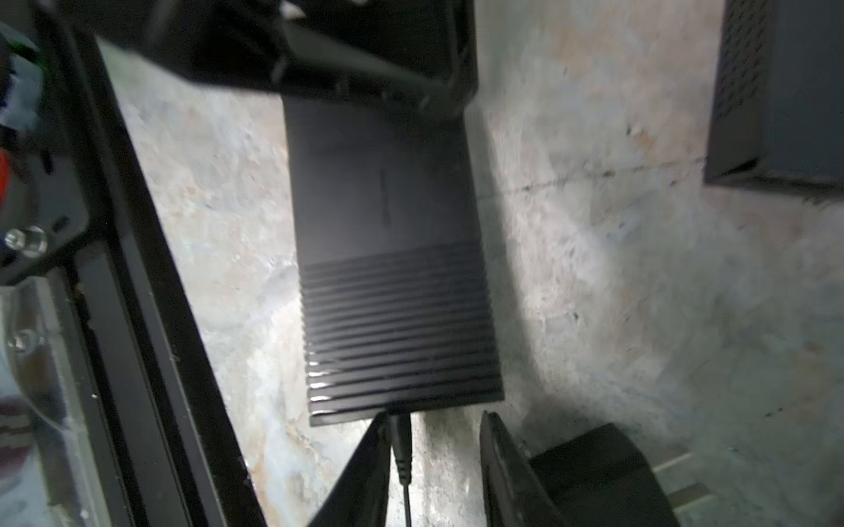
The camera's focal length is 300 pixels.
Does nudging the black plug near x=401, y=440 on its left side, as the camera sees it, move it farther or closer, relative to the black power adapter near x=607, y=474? Closer.
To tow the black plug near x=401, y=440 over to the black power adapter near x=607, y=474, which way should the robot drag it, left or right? Right.
